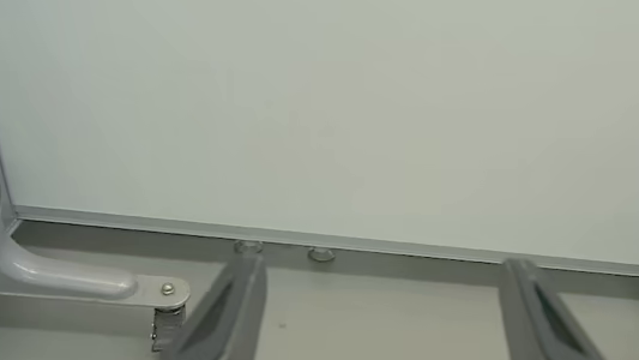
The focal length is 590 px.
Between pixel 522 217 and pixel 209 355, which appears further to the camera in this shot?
pixel 522 217

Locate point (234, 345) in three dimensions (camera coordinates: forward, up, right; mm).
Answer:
(91, -26, -13)

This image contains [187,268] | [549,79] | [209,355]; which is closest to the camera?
[209,355]

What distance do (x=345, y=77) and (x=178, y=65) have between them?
0.613 feet

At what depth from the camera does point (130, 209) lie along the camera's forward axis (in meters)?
0.783

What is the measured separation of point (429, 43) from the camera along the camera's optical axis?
668 mm

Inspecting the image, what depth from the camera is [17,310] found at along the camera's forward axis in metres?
0.740

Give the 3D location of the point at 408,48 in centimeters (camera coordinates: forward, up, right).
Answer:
(67.1, 14.3, 10.0)

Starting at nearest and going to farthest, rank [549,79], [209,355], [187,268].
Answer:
[209,355]
[549,79]
[187,268]

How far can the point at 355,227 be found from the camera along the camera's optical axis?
788 millimetres

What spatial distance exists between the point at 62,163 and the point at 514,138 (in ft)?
1.830

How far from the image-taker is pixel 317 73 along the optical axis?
2.257 feet

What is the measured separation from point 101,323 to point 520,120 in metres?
0.579

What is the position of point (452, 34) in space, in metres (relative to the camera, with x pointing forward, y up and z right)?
(0.661, 0.158, 0.148)

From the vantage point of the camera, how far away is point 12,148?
744mm

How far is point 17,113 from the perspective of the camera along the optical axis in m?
0.722

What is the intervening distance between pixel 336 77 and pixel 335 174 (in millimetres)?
123

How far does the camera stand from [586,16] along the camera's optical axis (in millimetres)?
646

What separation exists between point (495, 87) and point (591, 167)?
0.176 metres

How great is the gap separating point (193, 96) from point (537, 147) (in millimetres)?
418

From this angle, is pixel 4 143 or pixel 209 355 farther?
pixel 4 143

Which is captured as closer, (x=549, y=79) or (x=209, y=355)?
(x=209, y=355)

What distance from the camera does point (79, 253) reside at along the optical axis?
0.831 m
